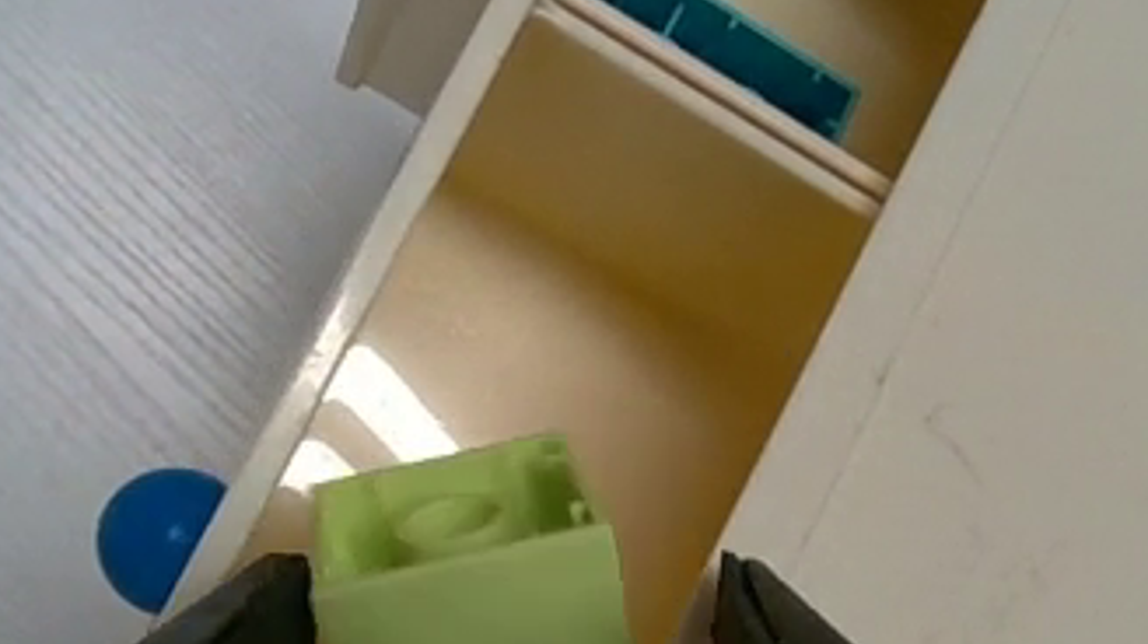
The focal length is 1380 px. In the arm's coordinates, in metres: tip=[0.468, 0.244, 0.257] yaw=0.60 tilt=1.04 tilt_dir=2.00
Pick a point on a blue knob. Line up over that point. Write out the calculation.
Blue knob: pixel (159, 530)
Where the gripper would land: (510, 586)
Offset right in the image ≈ -0.037 m
Offset up in the image ≈ 0.007 m
Image right, in the arm's axes = (cos(yaw), sin(yaw)) = (cos(0.60), sin(0.60)) = (0.825, 0.565)
Image up, in the arm's axes = (-sin(yaw), cos(yaw)) = (-0.565, 0.825)
Move = offset right * image right + offset up * image up = -0.037 * (0.825, 0.565) + 0.007 * (-0.565, 0.825) = (-0.034, -0.015) m
New position = tip + move = (0.468, 0.244) + (-0.034, -0.015) = (0.434, 0.229) m
Length of the move = sqrt((-0.034)^2 + (-0.015)^2) = 0.037 m
Lined up before the move (within 0.02 m)? 0.037 >= 0.02, so no
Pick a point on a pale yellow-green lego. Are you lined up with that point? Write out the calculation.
Pale yellow-green lego: pixel (470, 589)
Where the gripper would land: (510, 586)
Offset right in the image ≈ -0.007 m
Offset up in the image ≈ 0.000 m
Image right, in the arm's axes = (cos(yaw), sin(yaw)) = (cos(0.60), sin(0.60)) = (0.825, 0.565)
Image up, in the arm's axes = (-sin(yaw), cos(yaw)) = (-0.565, 0.825)
Move = offset right * image right + offset up * image up = -0.007 * (0.825, 0.565) + 0.000 * (-0.565, 0.825) = (-0.006, -0.004) m
New position = tip + move = (0.468, 0.244) + (-0.006, -0.004) = (0.462, 0.240) m
Length of the move = sqrt((-0.006)^2 + (-0.004)^2) = 0.007 m
Lined up (within 0.02 m)? 0.007 < 0.02, so yes
